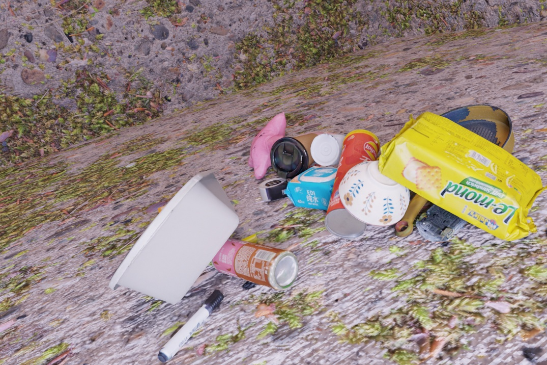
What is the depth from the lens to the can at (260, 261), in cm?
70.8
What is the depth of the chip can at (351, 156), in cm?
81.9
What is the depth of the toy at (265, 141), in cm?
121.8
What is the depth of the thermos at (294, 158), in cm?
104.9
